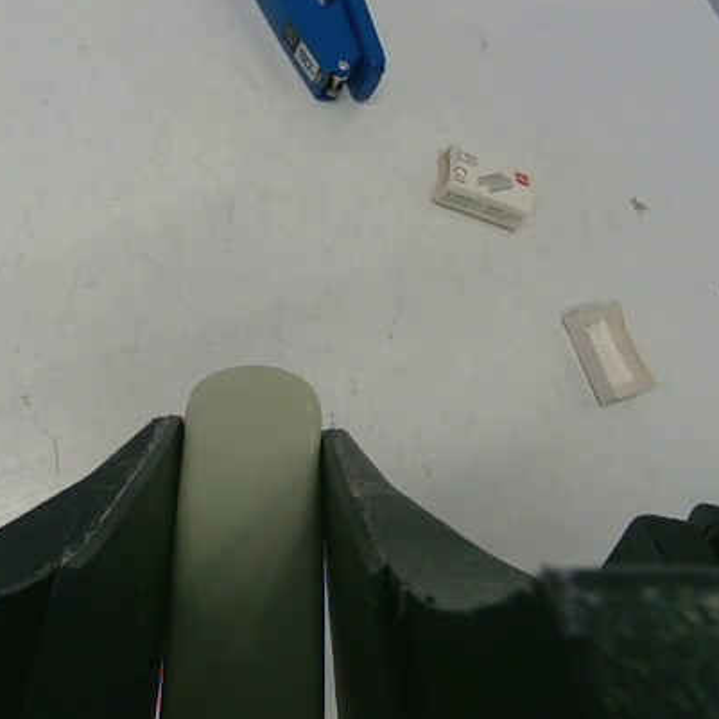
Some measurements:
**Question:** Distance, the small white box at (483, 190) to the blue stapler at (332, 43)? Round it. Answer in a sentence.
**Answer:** The small white box at (483, 190) and the blue stapler at (332, 43) sit about 4in from each other.

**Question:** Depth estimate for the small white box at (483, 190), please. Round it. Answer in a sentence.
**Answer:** The camera sees the small white box at (483, 190) at a depth of 15in.

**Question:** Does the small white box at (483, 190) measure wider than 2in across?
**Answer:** no

